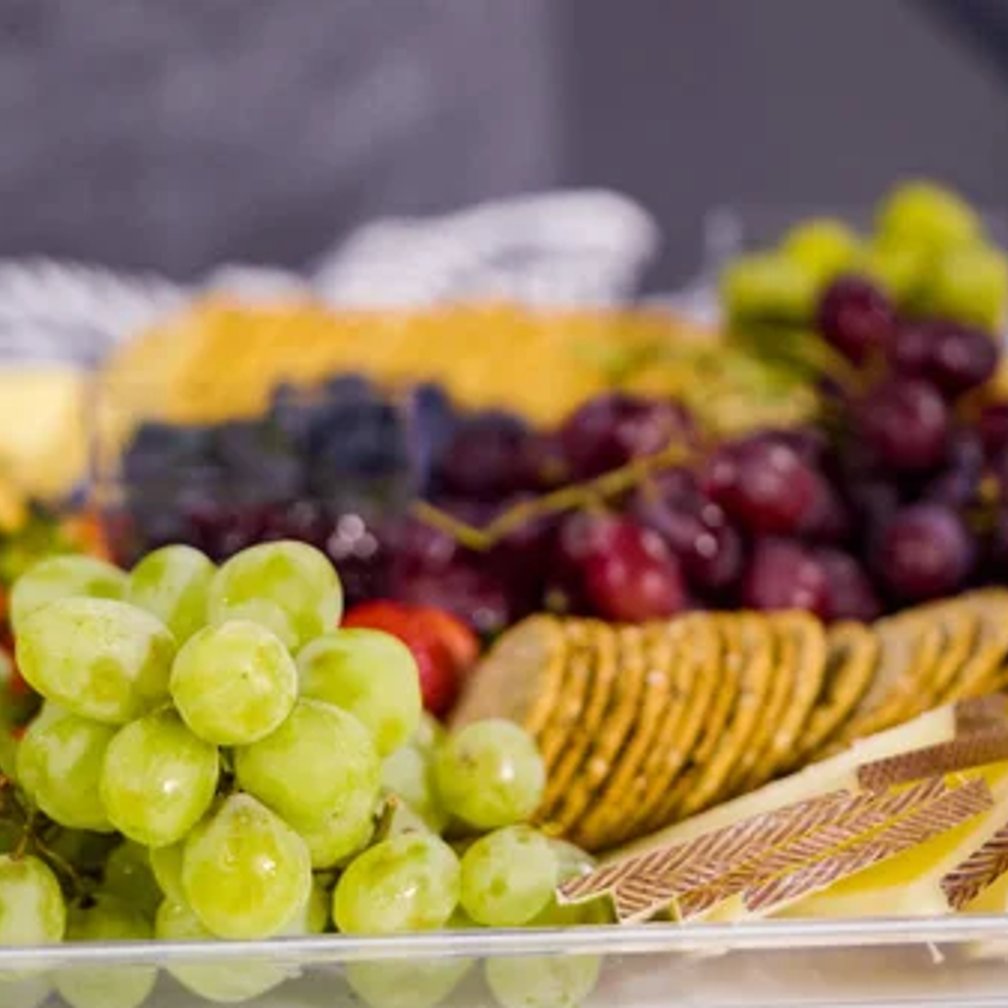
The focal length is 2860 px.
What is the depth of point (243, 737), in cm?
42.9
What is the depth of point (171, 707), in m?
0.44
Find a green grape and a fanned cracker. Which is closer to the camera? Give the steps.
Green grape: pixel (94, 656), depth ≈ 43.7 cm
Fanned cracker: pixel (626, 767), depth ≈ 49.5 cm
Depths: 43.7 < 49.5
Closer: green grape
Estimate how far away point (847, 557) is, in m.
0.59
